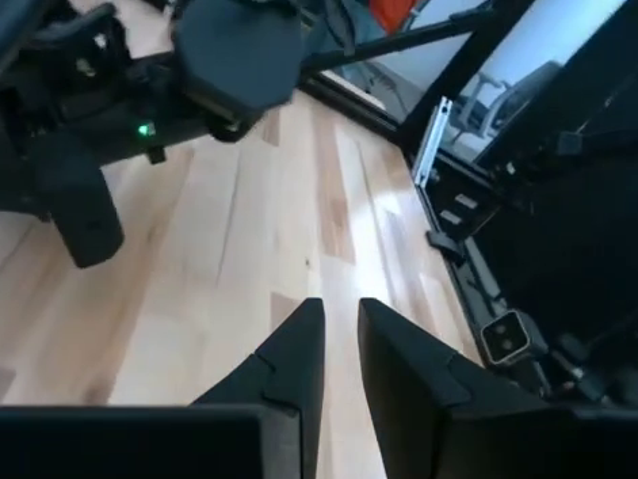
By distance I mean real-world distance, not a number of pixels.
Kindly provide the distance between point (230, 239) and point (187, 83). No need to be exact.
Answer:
~17 cm
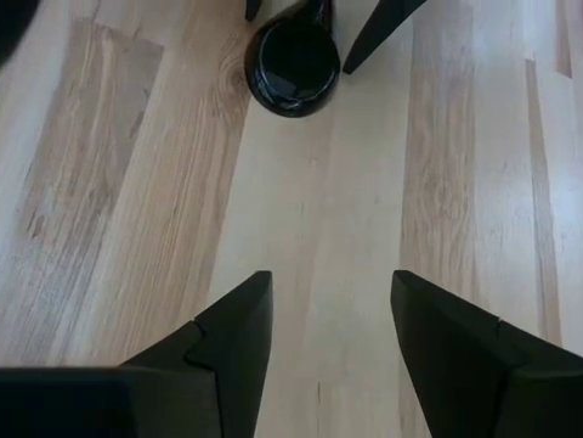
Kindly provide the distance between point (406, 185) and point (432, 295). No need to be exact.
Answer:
~13 cm
